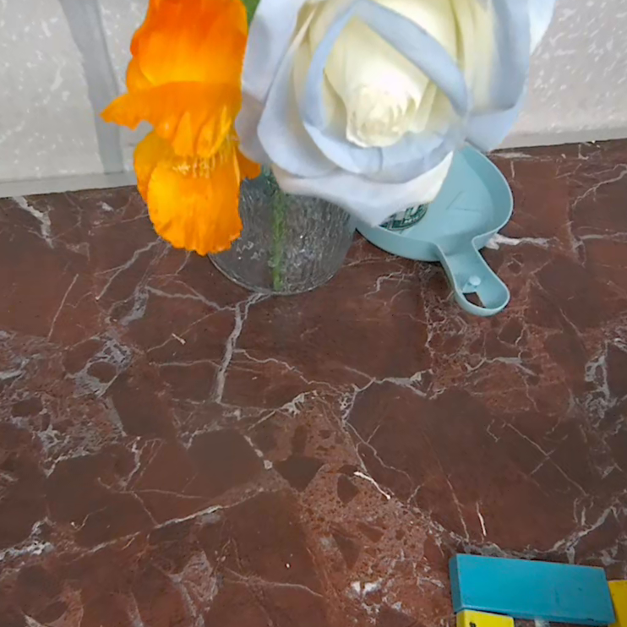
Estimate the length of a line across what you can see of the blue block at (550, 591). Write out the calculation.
Real size ≈ 9.4 cm
Opposite edges: (451, 582), (610, 597)
Apparent size = √((610 − 451)² + (597 − 582)²) = 160 px
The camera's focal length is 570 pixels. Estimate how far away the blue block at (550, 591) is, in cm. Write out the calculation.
Distance = focal length × real size / apparent size = 570 × 9.4 / 160 = 33.5 cm
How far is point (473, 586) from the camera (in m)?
0.331
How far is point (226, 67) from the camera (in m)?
0.153
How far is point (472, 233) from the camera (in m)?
0.479
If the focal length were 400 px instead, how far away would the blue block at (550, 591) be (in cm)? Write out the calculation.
Distance = focal length × real size / apparent size = 400 × 9.4 / 160 = 23.5 cm
